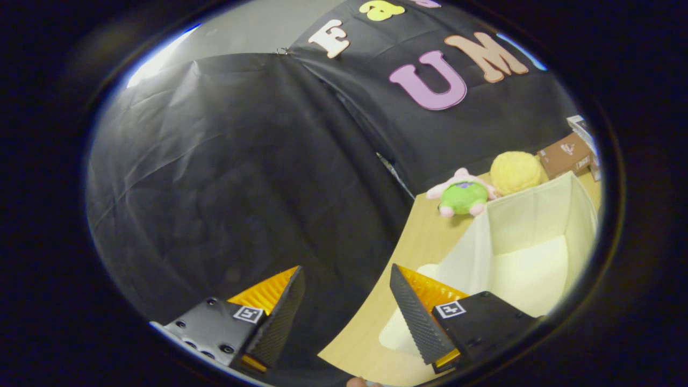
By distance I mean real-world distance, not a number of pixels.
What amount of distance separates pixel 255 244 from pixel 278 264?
0.08 m

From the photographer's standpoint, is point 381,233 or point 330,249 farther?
point 381,233

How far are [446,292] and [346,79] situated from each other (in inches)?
42.20

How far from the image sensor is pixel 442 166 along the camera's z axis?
804mm

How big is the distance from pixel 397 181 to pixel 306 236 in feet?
2.07

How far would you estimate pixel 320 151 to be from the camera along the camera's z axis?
0.59 m

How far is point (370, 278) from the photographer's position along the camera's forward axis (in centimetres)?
54.4

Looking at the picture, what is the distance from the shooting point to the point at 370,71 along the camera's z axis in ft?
2.19

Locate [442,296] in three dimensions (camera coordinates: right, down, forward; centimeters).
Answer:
(5.5, 6.6, 7.9)

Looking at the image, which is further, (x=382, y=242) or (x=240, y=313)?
(x=382, y=242)

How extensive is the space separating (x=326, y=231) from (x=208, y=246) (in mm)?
326

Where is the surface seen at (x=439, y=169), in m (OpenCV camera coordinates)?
(0.472, -0.184, 0.820)

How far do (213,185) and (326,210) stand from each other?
332 mm

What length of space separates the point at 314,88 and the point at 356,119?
0.988 ft

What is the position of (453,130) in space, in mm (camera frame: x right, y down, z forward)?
(493, -378, 661)

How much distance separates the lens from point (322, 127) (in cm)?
63.3

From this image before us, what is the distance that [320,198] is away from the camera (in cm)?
52.8

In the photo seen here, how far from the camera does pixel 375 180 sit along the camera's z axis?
774 mm

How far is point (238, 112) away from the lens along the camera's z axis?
41.5 cm

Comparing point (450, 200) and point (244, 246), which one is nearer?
point (244, 246)

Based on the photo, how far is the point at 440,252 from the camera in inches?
15.97

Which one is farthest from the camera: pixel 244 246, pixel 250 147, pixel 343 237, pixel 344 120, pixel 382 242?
pixel 344 120

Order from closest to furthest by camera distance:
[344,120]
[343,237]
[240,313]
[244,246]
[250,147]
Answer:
[240,313], [244,246], [250,147], [343,237], [344,120]
